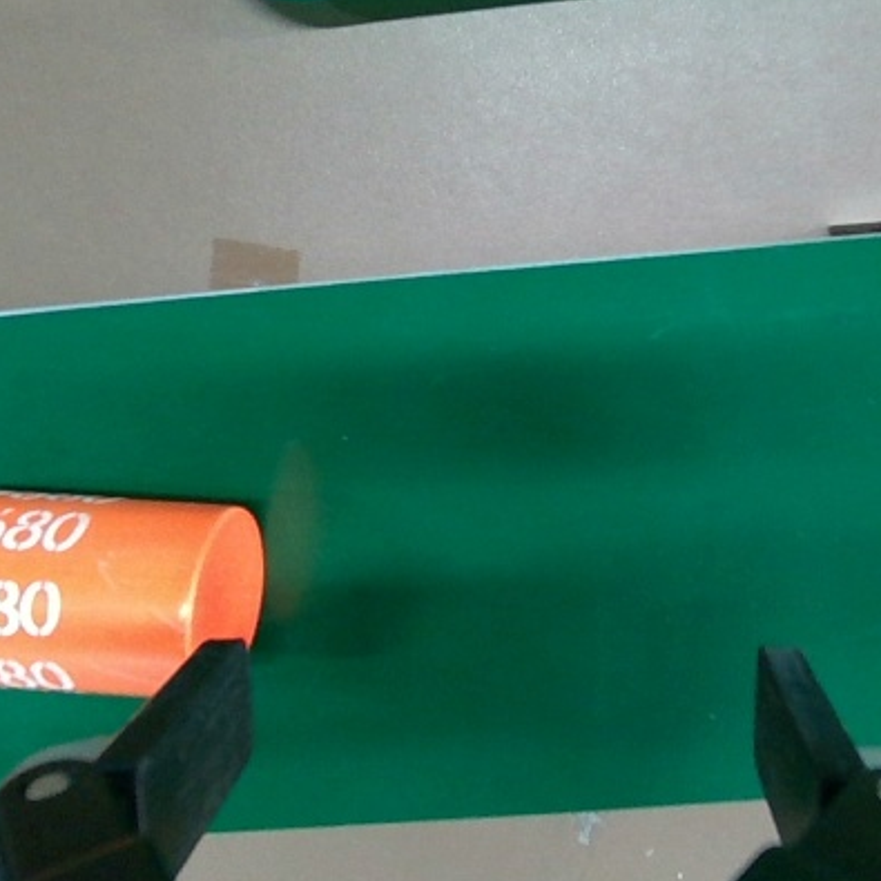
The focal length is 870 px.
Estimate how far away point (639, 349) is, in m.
0.21
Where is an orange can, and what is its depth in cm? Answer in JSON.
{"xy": [5, 589], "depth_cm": 19.1}
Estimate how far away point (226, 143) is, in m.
0.28
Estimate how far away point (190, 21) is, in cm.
27.5
